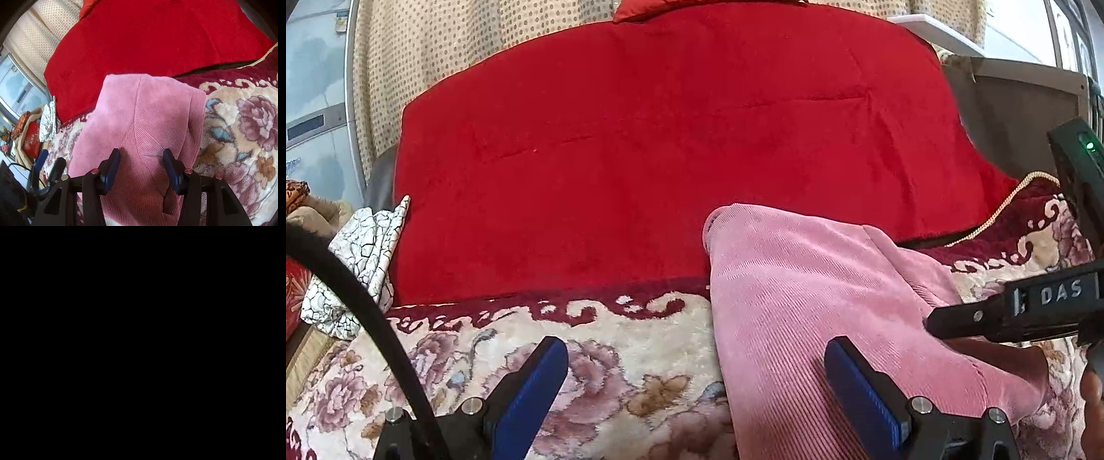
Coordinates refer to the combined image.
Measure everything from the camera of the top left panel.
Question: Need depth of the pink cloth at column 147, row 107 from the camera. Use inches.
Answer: Roughly 5.4 in from the viewpoint.

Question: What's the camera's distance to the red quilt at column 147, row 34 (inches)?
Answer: 10.6 in.

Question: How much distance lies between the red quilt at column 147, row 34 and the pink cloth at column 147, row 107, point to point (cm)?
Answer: Around 30.4 cm, point to point.

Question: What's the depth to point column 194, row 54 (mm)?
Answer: 241 mm from the camera.

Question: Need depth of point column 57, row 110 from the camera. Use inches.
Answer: 25.4 in from the camera.

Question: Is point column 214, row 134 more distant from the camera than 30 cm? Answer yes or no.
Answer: No.

